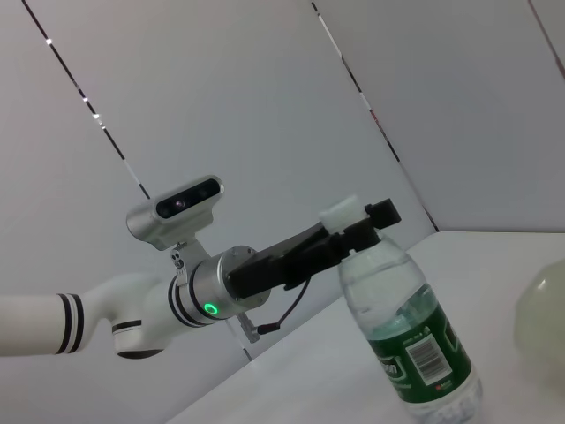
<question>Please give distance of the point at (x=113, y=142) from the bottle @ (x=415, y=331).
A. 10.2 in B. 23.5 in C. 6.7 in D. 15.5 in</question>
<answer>B</answer>
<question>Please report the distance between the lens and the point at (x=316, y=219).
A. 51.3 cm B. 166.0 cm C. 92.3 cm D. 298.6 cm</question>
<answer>C</answer>
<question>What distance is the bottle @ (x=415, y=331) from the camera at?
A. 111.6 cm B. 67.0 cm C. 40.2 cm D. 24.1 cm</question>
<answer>C</answer>
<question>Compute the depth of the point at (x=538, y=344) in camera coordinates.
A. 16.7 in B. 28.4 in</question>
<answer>A</answer>
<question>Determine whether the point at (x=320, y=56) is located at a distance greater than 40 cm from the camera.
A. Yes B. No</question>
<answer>A</answer>
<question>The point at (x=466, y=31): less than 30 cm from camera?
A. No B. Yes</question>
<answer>A</answer>
